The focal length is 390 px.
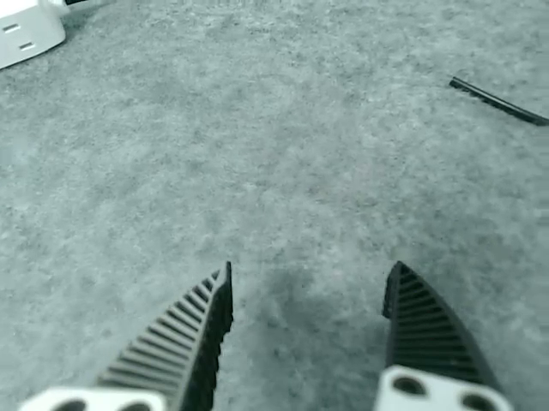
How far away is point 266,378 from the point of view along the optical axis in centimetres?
14.4

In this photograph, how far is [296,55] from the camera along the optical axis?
0.193m

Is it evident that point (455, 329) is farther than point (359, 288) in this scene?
No

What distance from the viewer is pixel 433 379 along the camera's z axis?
0.074 meters

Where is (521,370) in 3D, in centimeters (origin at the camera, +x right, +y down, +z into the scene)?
(9.2, 6.1, 14.3)

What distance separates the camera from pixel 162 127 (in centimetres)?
18.2

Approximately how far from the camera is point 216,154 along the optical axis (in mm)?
177

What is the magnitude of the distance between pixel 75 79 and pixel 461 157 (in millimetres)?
187

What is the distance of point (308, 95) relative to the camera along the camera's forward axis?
18.5cm

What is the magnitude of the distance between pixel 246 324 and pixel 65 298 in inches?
2.90

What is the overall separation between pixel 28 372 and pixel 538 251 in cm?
20.6

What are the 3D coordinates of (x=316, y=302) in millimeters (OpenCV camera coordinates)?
(17, 38, 153)

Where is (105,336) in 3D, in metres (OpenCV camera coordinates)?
(-0.065, 0.051, 0.150)

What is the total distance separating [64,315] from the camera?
0.504 feet

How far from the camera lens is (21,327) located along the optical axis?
15.2cm

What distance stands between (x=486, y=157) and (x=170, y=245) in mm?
143

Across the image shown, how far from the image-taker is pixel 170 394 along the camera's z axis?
7.4 cm

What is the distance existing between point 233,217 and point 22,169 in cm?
10.0

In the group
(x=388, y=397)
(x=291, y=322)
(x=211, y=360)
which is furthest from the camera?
(x=291, y=322)

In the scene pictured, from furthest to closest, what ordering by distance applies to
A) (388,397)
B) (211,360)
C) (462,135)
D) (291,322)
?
1. (462,135)
2. (291,322)
3. (211,360)
4. (388,397)

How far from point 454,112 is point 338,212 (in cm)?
7.4

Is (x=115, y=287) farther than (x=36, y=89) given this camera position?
No
